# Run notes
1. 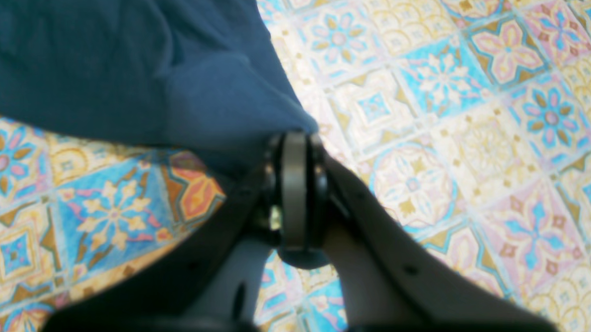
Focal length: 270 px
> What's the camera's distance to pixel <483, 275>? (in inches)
9.6in
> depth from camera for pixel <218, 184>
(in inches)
10.1in
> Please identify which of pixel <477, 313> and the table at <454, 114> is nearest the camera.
pixel <477, 313>
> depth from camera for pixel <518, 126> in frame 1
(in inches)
11.3in
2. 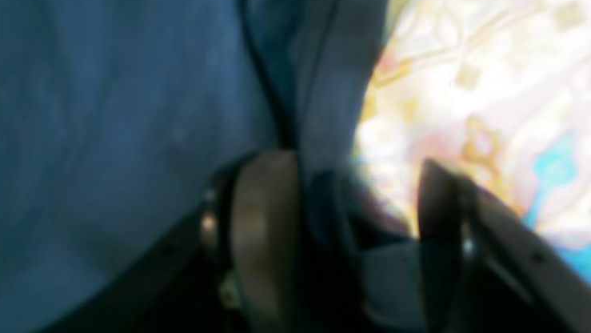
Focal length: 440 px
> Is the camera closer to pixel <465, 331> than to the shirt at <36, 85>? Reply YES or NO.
YES
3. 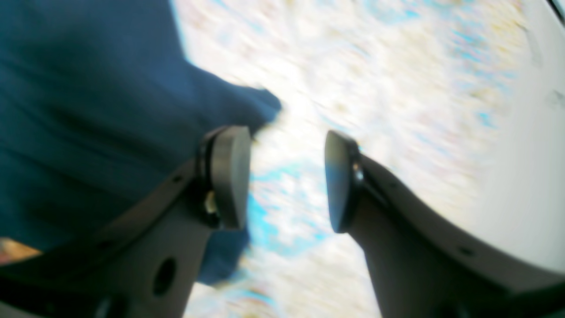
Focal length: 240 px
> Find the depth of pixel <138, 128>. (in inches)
7.5in
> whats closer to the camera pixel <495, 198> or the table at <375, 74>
the table at <375, 74>
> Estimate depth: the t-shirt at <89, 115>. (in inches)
7.1in
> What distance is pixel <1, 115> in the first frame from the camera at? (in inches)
10.1in
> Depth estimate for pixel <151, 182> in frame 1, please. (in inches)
10.0in
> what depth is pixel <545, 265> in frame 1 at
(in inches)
9.8in
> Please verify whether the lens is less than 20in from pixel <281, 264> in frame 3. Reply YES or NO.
YES
